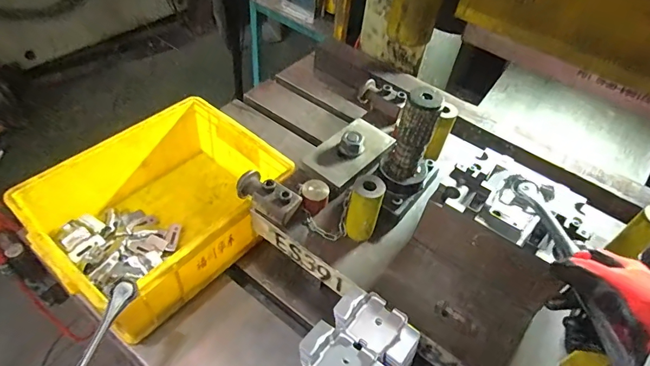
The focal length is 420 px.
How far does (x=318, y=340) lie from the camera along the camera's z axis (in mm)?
438

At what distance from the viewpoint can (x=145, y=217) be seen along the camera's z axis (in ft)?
2.343

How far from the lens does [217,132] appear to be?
772 millimetres

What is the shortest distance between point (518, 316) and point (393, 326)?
0.610 ft

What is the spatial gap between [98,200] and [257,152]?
276 mm

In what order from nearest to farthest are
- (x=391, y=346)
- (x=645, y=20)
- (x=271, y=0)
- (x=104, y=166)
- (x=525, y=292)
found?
1. (x=645, y=20)
2. (x=391, y=346)
3. (x=525, y=292)
4. (x=104, y=166)
5. (x=271, y=0)

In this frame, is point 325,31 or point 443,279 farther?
point 325,31

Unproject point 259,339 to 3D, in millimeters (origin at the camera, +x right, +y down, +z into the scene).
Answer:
(-94, 223, 602)

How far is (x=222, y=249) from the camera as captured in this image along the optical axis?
652 mm

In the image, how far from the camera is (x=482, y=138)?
91.1cm

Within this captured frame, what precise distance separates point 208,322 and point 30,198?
314 mm

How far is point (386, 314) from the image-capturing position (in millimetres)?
467

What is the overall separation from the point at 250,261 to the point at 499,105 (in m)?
0.879

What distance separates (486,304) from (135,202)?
605 mm

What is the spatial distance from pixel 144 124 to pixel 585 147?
106.7 cm

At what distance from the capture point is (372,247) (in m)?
0.584

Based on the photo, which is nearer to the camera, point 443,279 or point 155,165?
point 443,279

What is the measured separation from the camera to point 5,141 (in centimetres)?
237.7

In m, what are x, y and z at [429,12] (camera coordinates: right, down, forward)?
(0.086, -0.140, 0.345)

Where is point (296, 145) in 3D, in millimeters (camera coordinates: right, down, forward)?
(-56, -74, 834)

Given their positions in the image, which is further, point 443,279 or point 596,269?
point 443,279

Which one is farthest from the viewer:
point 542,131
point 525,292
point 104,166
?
point 542,131

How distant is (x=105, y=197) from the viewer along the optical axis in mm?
715
